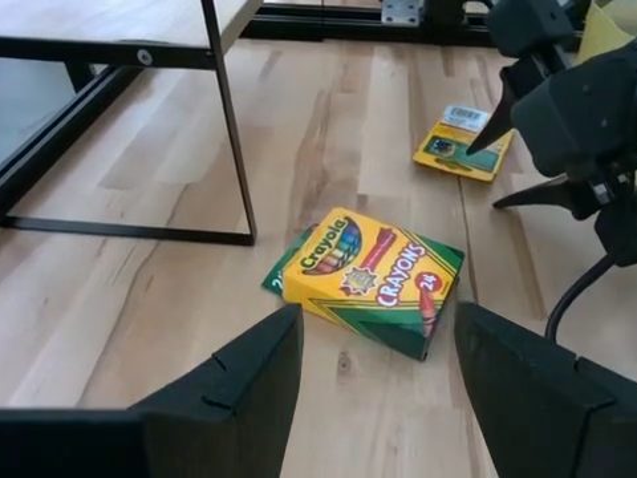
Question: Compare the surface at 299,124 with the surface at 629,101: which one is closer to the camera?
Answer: The surface at 629,101.

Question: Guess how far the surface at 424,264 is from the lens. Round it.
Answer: 27 centimetres.

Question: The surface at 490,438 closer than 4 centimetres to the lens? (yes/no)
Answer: No.

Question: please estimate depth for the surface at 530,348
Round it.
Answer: 8 centimetres.

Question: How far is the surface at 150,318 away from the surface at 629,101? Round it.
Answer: 29 centimetres.

